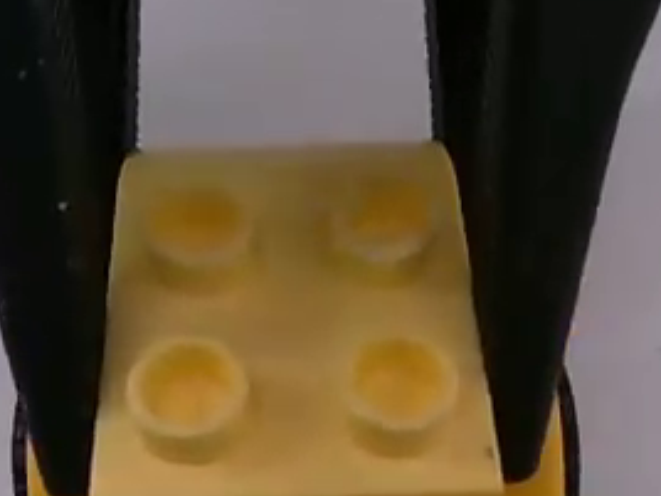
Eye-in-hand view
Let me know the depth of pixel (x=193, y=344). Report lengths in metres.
Somewhere near 0.082 m.

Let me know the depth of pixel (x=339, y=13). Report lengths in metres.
Somewhere near 0.195 m.

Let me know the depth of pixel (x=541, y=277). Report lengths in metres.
Somewhere near 0.076 m.

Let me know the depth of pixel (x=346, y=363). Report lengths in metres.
Somewhere near 0.084 m.

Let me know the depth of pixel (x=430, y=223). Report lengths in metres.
Somewhere near 0.091 m.

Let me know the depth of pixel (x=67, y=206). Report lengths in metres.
Somewhere near 0.072 m.

